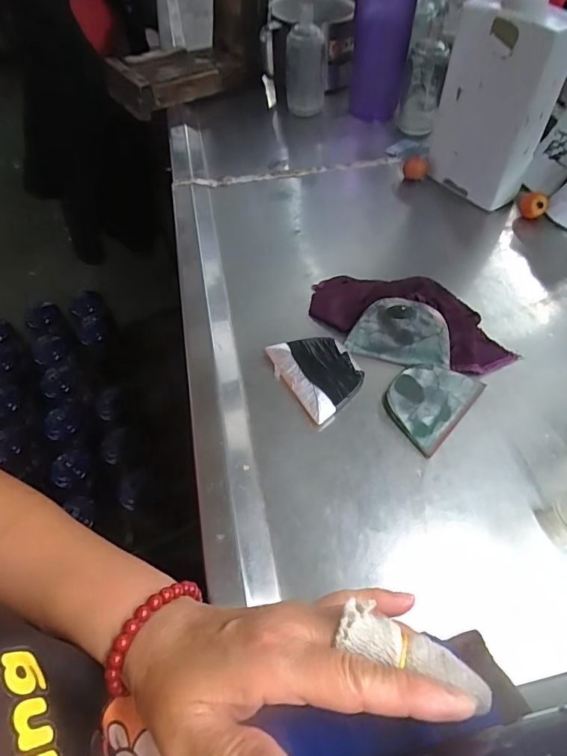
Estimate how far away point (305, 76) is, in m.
0.620
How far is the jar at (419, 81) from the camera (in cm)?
63.0
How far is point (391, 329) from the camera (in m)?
0.395
